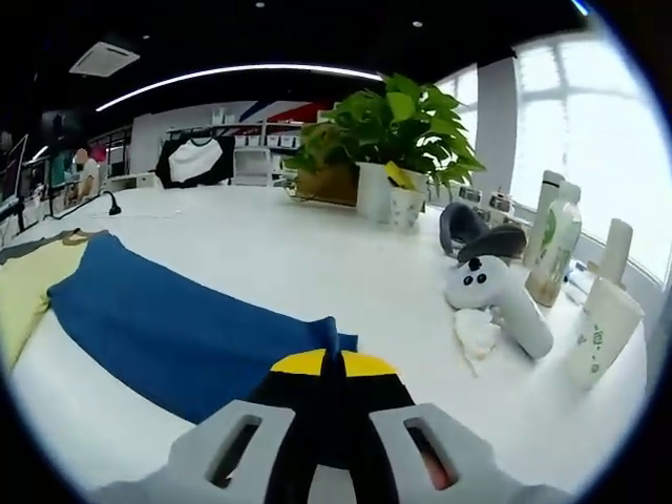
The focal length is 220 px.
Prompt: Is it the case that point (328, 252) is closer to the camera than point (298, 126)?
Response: Yes.

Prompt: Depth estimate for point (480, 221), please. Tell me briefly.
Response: It's about 0.34 meters away.

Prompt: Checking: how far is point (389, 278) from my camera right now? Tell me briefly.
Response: Around 0.23 meters.

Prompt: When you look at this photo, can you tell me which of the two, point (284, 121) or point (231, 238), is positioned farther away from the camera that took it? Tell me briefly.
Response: That's point (284, 121).

